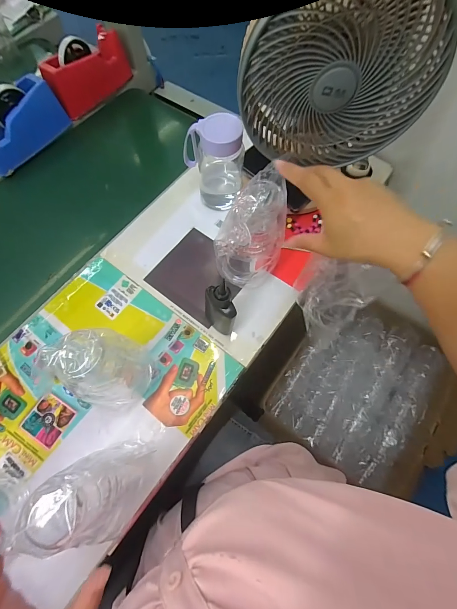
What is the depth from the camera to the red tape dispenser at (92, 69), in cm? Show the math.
Edges: (54, 95), (124, 48)
Physical size across the view ≈ 19.4 cm
Size in the image = √((124 - 54)² + (95 - 48)²) = 84 px
Focal length ≈ 290 px
Depth = focal length × physical size / size in the image = 290 × 19.4 / 84 = 67.0 cm
